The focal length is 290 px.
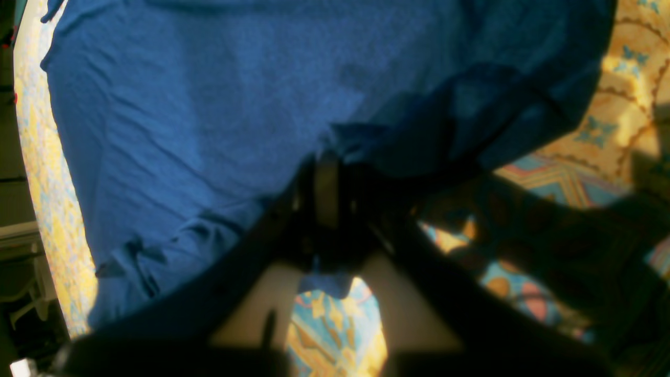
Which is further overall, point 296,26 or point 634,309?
point 296,26

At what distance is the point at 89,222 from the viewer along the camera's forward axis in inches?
17.36

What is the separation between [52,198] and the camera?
547 mm

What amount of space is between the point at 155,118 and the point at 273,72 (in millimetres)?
168

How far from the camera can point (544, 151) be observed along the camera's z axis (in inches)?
4.46

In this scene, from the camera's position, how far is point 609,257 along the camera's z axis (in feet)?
0.383

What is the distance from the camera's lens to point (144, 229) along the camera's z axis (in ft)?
1.065

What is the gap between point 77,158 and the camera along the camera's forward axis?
0.430m

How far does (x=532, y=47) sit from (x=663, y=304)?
0.371 ft

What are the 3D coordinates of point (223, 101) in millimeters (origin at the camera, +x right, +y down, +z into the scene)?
(-91, -72, 236)

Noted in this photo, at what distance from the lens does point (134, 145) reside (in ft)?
1.072

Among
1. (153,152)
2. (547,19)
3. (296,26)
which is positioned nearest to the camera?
(547,19)

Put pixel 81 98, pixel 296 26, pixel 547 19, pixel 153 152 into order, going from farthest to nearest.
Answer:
1. pixel 81 98
2. pixel 153 152
3. pixel 296 26
4. pixel 547 19

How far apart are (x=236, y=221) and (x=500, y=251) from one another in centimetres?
19.0

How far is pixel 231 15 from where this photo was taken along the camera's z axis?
0.707 feet

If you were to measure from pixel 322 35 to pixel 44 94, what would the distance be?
1.923 feet

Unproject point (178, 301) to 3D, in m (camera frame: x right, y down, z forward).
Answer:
(-0.030, 0.022, 0.055)

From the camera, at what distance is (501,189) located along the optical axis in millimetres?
122

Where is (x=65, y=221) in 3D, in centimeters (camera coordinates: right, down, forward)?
(-49.2, 6.0, 52.0)

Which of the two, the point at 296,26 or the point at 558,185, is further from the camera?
the point at 296,26

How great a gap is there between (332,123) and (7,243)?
244.4 cm

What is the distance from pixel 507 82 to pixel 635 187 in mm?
63

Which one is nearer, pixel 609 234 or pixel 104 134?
pixel 609 234
